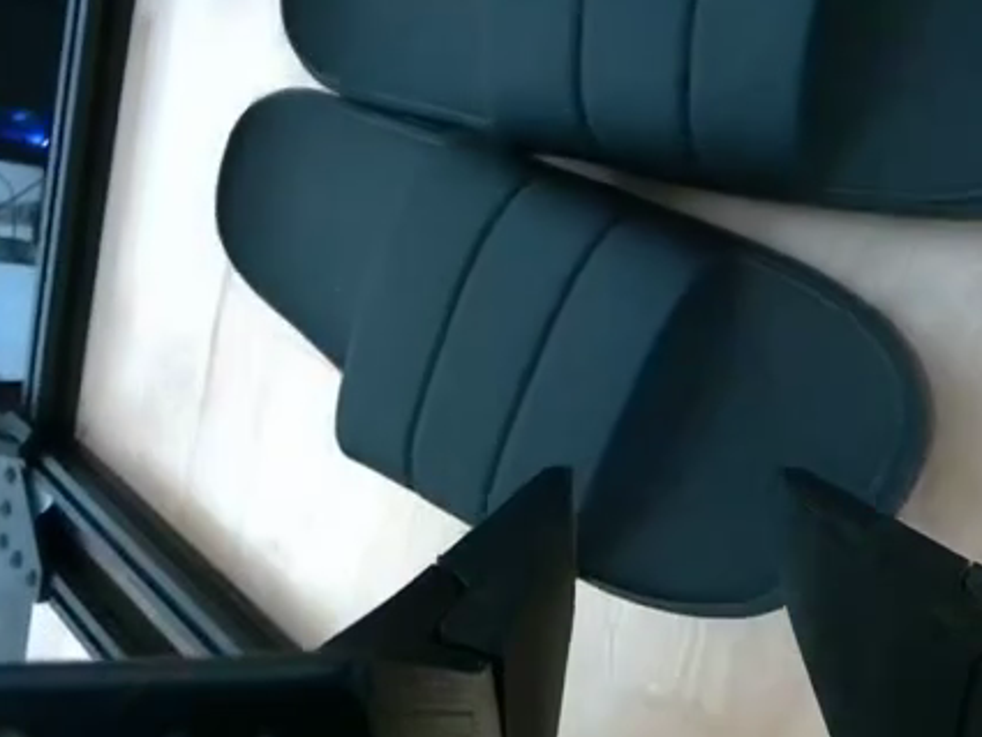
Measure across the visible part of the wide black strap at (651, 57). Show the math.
Actual size ≈ 6.4 cm
Edges: (491, 57), (812, 57)
Size in the image = 812 - 491 = 321 px
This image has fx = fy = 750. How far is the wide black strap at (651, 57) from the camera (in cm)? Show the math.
Depth = focal length * actual size / size in the image = 750 * 6.4 / 321 = 15.0 cm
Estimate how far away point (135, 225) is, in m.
0.365
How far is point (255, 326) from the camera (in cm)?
31.1
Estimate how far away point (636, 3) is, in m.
0.140
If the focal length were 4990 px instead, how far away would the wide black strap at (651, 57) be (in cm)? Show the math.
Depth = focal length * actual size / size in the image = 4990 * 6.4 / 321 = 99.5 cm
